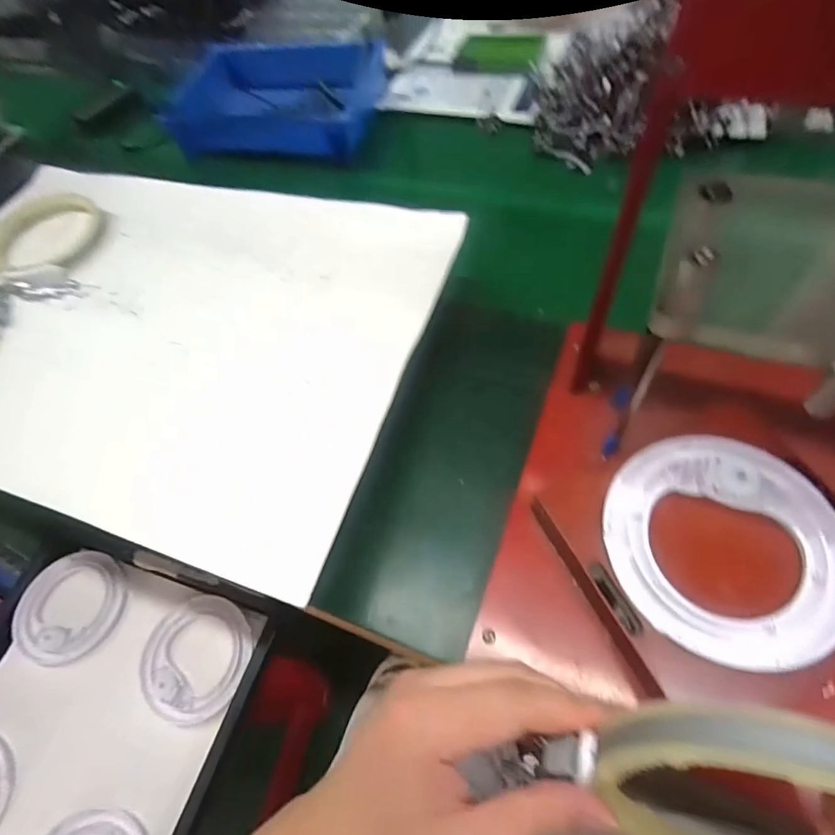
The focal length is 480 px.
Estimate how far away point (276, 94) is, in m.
0.696
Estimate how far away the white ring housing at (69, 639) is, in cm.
61.6
